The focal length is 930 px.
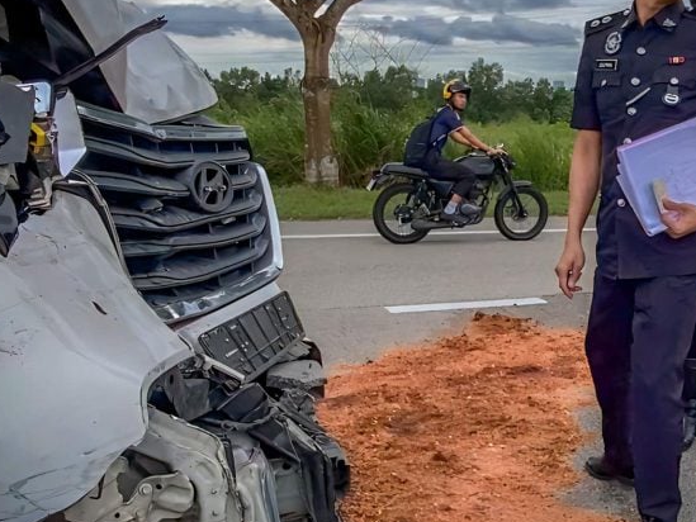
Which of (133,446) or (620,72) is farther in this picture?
(620,72)

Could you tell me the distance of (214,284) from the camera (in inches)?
95.7

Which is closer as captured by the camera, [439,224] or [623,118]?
[623,118]

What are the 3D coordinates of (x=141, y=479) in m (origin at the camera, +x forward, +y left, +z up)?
(1.56, 0.33, -0.35)

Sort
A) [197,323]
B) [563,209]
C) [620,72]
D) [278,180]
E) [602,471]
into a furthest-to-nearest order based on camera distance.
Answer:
[278,180] > [563,209] > [602,471] > [620,72] > [197,323]

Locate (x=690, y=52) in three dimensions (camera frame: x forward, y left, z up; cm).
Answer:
(270, -104, 63)

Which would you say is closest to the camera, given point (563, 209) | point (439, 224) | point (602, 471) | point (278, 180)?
point (602, 471)

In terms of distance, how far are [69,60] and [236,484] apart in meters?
1.24

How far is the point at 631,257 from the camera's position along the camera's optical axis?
2.83m

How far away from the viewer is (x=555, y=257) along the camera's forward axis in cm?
833

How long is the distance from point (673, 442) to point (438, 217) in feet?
21.1

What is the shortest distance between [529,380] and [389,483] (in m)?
1.48

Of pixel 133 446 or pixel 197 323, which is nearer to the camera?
pixel 133 446

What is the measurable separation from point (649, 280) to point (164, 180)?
1.48 metres

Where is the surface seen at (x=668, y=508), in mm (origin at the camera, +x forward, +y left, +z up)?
(2845, -1003, -778)

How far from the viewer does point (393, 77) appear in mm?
14228

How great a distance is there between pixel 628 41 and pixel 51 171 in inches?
71.4

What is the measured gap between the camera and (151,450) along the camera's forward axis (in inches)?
63.0

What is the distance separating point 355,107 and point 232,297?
12.1 m

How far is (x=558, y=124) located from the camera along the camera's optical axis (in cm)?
1484

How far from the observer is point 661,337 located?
9.10 ft

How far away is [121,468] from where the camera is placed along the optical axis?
1.55 m

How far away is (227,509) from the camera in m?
1.66
